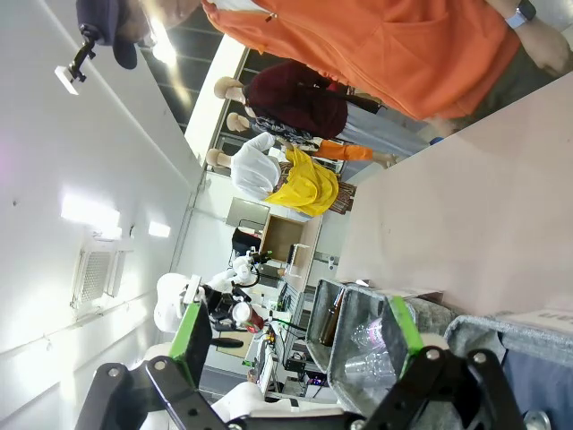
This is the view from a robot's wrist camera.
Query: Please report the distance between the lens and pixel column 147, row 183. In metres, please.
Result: Pixel column 147, row 183 sits about 3.501 m away.
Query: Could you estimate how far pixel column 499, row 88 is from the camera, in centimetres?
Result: 47.8 cm.
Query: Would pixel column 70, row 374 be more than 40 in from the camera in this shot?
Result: yes
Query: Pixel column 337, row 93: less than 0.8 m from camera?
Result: no
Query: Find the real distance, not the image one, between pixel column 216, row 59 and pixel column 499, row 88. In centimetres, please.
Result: I get 469.9 cm.
